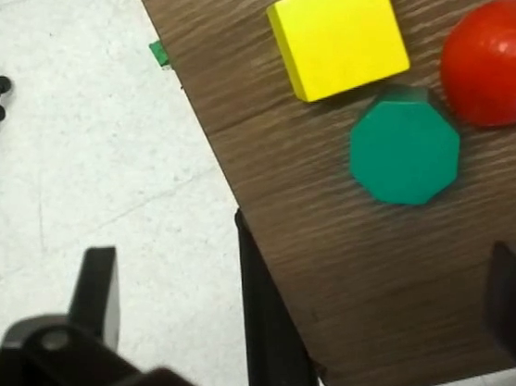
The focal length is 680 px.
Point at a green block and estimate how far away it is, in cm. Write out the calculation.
Location: (403, 143)
Opposite edges: (368, 109), (443, 189)
Size in pixels = √((443 − 368)² + (189 − 109)²) = 110 px
Real size ≈ 3.9 cm
Depth = focal length × real size ÷ size in pixels = 680 × 3.9 ÷ 110 = 24.1 cm
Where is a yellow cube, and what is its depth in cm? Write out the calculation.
Location: (333, 23)
Opposite edges: (281, 53), (394, 15)
Size in pixels = √((394 − 281)² + (53 − 15)²) = 119 px
Real size ≈ 4.3 cm
Depth = focal length × real size ÷ size in pixels = 680 × 4.3 ÷ 119 = 24.6 cm
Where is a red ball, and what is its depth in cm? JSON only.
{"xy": [506, 65], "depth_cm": 22.8}
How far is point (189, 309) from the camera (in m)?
1.139
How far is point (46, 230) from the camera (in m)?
1.189
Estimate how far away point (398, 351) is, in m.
0.308
